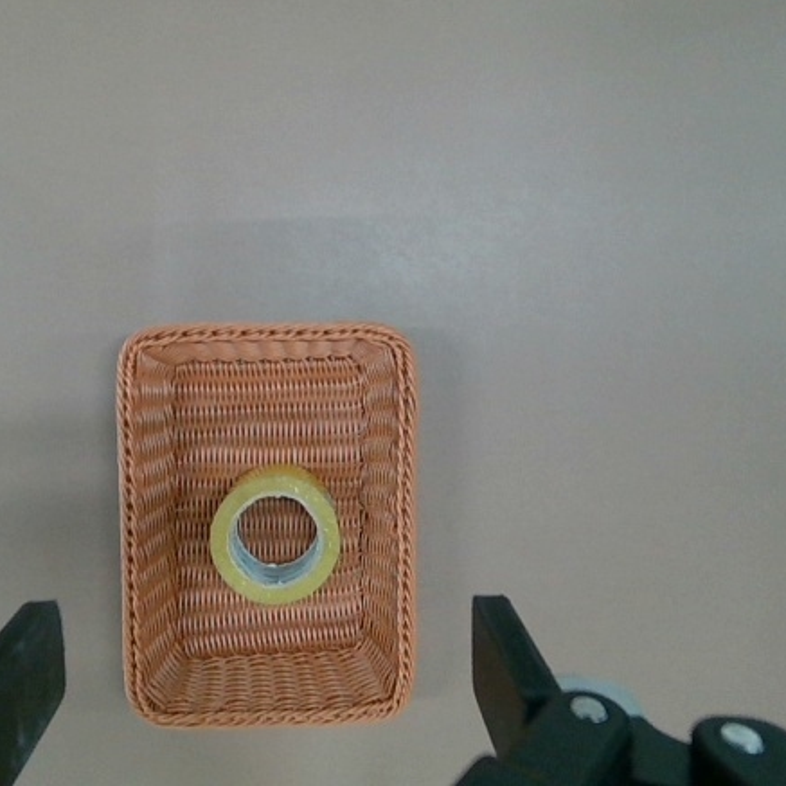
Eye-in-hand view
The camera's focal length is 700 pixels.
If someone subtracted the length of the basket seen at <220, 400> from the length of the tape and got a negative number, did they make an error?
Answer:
no
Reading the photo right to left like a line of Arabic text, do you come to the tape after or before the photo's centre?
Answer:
after
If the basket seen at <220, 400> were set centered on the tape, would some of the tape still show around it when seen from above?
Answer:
no
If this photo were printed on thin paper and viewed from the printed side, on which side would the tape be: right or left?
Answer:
left
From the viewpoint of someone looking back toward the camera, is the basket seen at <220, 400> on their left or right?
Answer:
right
